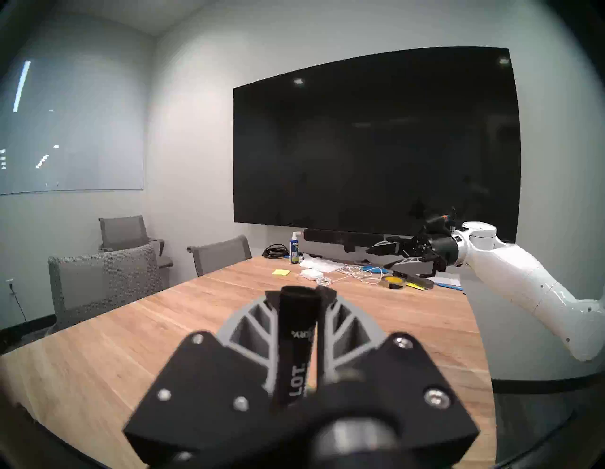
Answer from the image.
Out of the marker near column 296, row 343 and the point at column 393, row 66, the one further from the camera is the point at column 393, row 66.
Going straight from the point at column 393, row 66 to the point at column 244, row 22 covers 132 cm.
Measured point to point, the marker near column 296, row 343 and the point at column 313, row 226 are 128 cm apart.
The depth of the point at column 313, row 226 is 137 cm.
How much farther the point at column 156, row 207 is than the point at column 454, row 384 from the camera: 185 cm.
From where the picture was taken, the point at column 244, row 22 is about 156 cm away.
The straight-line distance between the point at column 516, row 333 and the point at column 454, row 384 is 110 cm.
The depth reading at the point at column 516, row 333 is 104 cm.
